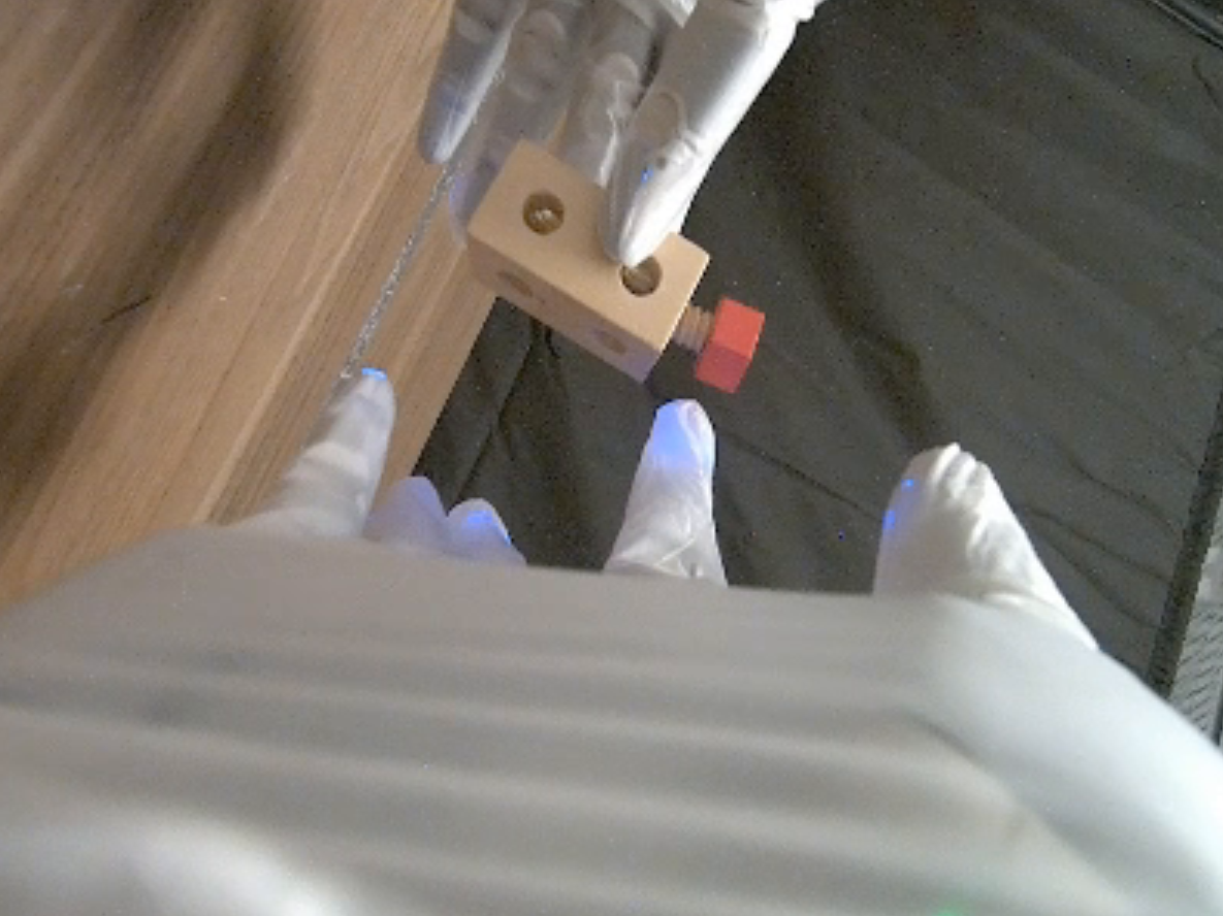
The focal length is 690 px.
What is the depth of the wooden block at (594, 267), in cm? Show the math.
Actual size ~ 6.1 cm
Edges: (483, 198), (675, 317)
Size in the image = sqrt((675 - 483)**2 + (317 - 198)**2) = 226 px
Depth = focal length * actual size / size in the image = 690 * 6.1 / 226 = 18.6 cm
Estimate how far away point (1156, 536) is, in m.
0.76
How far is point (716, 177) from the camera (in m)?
0.79
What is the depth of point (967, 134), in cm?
83.2
